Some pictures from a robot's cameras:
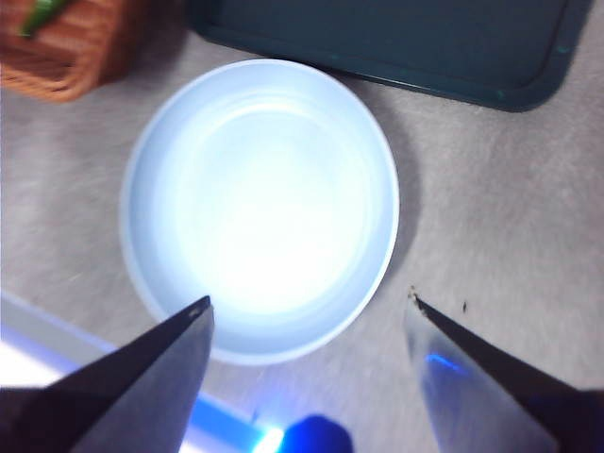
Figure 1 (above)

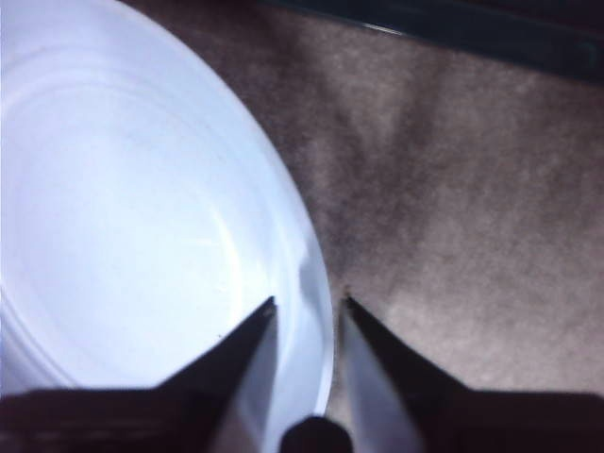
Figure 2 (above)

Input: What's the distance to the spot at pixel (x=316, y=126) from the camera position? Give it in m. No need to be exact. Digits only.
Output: 0.13
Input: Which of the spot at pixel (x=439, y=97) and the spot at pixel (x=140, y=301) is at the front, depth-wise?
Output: spot at pixel (x=439, y=97)
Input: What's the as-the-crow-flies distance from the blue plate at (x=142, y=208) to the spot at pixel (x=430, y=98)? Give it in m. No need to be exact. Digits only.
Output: 0.11
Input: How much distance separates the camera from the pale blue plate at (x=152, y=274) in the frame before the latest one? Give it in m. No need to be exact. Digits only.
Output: 0.33
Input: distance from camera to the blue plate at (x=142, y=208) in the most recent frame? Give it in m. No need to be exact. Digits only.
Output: 0.16
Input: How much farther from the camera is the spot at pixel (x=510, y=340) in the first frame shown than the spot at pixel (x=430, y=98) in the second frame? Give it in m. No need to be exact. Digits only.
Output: 0.14
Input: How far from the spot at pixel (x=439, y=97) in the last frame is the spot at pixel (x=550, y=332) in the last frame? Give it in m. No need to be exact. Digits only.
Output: 0.08
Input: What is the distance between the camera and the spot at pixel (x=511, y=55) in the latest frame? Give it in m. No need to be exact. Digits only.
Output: 0.11
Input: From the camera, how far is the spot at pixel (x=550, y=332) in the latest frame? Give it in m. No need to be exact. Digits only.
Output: 0.13
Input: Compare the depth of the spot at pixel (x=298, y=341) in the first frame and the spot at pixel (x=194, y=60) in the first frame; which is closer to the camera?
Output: spot at pixel (x=298, y=341) in the first frame
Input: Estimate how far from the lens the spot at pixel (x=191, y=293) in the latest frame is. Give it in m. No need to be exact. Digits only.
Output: 0.16
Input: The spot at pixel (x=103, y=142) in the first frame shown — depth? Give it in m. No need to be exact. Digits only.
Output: 0.35
